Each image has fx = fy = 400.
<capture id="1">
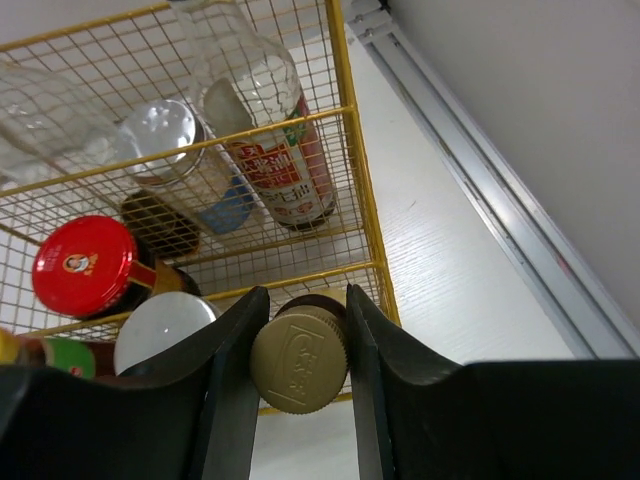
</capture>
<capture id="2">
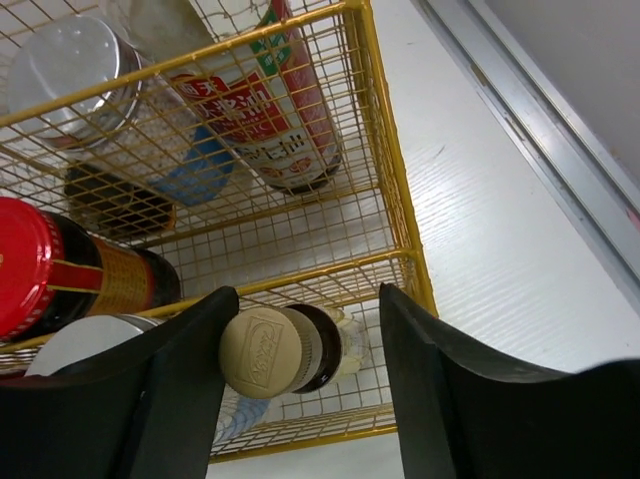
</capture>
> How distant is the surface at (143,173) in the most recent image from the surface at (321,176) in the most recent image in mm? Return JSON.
{"value_mm": 111}
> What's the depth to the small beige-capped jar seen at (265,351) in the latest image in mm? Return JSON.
{"value_mm": 109}
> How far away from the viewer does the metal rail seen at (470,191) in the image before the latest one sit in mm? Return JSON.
{"value_mm": 419}
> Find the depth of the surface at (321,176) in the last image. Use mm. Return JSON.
{"value_mm": 266}
